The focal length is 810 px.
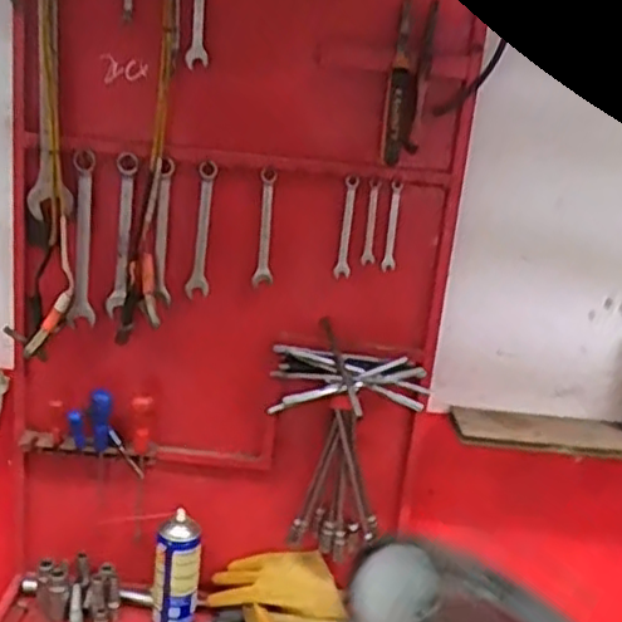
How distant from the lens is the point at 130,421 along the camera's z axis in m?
1.113

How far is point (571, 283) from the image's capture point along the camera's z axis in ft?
3.653

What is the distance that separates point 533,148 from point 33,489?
0.844 m

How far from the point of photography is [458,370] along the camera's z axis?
1.141 meters

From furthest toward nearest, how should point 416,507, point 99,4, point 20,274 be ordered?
1. point 416,507
2. point 20,274
3. point 99,4

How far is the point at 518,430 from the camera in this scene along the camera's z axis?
1098mm

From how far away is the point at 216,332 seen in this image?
3.566 ft

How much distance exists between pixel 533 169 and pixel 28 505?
0.857 meters

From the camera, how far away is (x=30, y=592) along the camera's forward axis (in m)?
1.169

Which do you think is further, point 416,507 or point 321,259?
point 416,507

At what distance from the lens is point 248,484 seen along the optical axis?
1.186m

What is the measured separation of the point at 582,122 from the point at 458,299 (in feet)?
0.914

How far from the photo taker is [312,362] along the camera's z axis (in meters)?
1.059

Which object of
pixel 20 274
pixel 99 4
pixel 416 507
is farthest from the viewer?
pixel 416 507

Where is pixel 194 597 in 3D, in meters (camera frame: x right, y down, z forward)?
(-0.167, 0.409, 1.159)

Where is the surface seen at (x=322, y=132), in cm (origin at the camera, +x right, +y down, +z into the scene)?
(1.4, -22.6, 102.4)

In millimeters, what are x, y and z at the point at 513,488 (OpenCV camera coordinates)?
(288, 252, 1176)

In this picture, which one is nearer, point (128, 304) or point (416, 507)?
point (128, 304)

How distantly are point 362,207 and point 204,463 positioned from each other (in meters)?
0.431

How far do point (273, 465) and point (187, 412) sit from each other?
5.86 inches

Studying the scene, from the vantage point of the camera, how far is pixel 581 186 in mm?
1085

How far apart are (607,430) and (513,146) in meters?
0.401

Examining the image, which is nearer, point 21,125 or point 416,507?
point 21,125
